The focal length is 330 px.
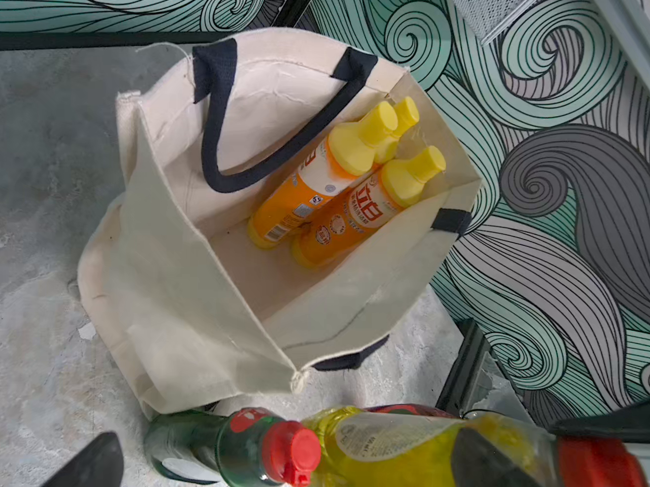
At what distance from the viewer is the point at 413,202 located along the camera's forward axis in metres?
0.38

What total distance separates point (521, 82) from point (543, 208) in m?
0.20

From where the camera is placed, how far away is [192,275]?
155 mm

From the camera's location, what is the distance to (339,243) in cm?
44.0

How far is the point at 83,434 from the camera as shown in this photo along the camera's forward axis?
0.27 meters

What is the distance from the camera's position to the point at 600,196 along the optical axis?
59.1 cm

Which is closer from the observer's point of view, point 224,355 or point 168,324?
point 224,355

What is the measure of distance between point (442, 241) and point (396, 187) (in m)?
0.09

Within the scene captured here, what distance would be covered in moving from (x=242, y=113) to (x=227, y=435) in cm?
23.2

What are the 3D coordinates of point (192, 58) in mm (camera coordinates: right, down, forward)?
(-77, -99, 184)

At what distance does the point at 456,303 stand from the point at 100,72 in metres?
0.78

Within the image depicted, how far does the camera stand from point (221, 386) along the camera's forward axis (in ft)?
0.65

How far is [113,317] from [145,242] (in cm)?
16.9

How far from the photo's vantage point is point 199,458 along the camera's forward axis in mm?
210

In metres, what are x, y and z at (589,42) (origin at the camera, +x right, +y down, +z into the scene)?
(0.371, -0.267, 0.528)

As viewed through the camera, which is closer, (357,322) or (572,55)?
(357,322)

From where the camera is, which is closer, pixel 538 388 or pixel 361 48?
pixel 361 48

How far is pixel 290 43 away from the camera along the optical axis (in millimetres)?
260

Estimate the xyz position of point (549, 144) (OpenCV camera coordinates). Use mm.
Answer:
(364, -151, 598)

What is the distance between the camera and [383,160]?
1.253ft

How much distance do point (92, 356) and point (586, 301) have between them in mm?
782

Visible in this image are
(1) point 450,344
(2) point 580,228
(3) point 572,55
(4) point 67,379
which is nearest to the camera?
(4) point 67,379

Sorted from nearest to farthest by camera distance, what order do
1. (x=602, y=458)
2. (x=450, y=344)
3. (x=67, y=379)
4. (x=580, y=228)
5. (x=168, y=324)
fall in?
(x=602, y=458)
(x=168, y=324)
(x=67, y=379)
(x=580, y=228)
(x=450, y=344)
